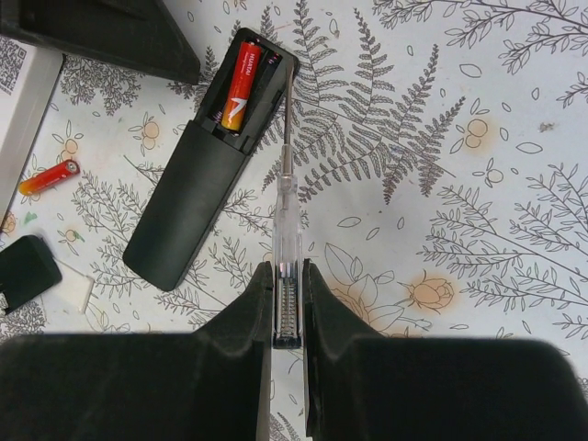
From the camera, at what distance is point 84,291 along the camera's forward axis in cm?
23.9

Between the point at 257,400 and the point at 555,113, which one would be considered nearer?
the point at 257,400

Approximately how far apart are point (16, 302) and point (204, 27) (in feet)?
0.740

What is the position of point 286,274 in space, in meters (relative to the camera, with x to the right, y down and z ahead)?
(-0.003, 0.018, 0.131)

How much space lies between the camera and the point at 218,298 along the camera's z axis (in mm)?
216

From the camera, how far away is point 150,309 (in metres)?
0.230

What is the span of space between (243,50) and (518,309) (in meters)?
0.187

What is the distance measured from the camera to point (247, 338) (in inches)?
2.92

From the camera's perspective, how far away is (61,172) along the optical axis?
224 mm

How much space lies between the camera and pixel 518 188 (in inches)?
6.64

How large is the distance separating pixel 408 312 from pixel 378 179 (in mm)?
71

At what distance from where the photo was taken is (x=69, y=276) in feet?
0.793

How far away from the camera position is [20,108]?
0.215 metres

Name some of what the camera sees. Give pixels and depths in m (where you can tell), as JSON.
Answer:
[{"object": "clear-handled screwdriver", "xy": [285, 220]}, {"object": "black remote", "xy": [188, 203], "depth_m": 0.200}]

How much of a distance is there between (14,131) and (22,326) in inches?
5.51

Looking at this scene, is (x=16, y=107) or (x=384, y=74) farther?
(x=16, y=107)

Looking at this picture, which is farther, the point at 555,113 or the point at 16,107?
the point at 16,107

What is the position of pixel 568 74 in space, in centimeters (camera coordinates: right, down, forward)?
(12.1, -6.6, 15.8)
